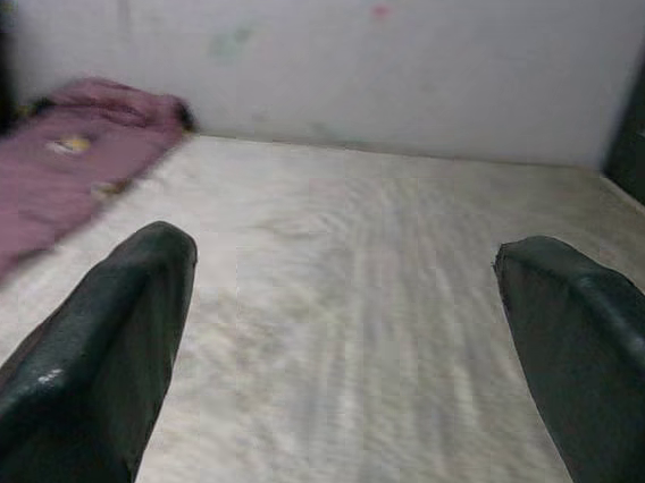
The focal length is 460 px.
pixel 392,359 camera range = 0.656 meters
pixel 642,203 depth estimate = 1.182 meters
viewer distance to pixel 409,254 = 0.902 meters
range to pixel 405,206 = 1.081 meters
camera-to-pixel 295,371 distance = 0.624 meters
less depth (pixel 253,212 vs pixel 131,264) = pixel 131,264
